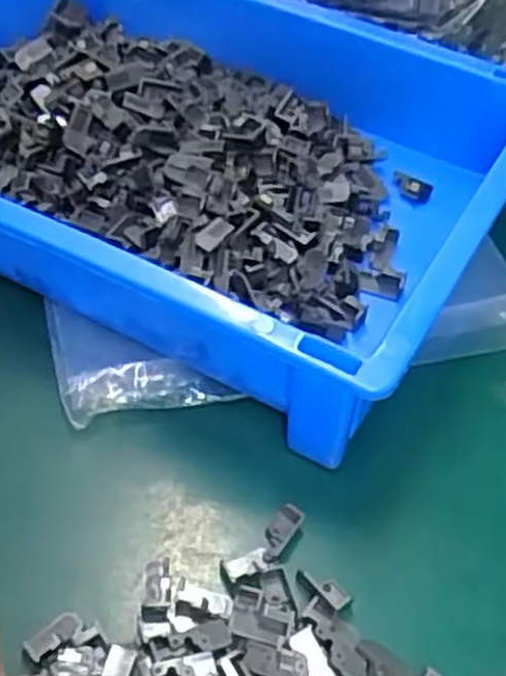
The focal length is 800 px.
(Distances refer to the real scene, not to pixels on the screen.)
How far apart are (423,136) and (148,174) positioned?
0.160 m

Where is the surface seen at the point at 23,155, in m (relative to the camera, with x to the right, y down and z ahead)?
(-0.116, -0.091, 0.403)

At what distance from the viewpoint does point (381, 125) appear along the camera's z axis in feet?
1.454

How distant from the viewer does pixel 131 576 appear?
297mm

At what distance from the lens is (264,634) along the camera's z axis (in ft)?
0.907

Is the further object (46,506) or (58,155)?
(58,155)

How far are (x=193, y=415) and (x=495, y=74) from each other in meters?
0.218

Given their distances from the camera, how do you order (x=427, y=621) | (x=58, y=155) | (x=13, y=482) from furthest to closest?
(x=58, y=155)
(x=13, y=482)
(x=427, y=621)

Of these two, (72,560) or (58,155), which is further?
(58,155)

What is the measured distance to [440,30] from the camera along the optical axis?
0.426 m

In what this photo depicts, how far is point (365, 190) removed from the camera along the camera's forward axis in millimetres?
408

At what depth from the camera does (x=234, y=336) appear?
296 millimetres

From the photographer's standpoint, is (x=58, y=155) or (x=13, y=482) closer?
(x=13, y=482)

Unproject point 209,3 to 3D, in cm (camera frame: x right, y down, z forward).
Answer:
(-2.4, -18.0, 44.1)

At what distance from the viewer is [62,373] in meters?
0.347

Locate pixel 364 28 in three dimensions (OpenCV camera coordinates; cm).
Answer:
(5.6, -15.5, 41.1)

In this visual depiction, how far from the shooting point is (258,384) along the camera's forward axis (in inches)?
12.92

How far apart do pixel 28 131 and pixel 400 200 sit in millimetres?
193

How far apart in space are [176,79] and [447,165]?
0.492ft

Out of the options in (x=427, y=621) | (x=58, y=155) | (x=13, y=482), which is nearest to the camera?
(x=427, y=621)

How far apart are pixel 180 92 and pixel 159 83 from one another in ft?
0.042

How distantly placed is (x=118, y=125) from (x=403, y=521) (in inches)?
9.06

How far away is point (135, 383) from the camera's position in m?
0.348
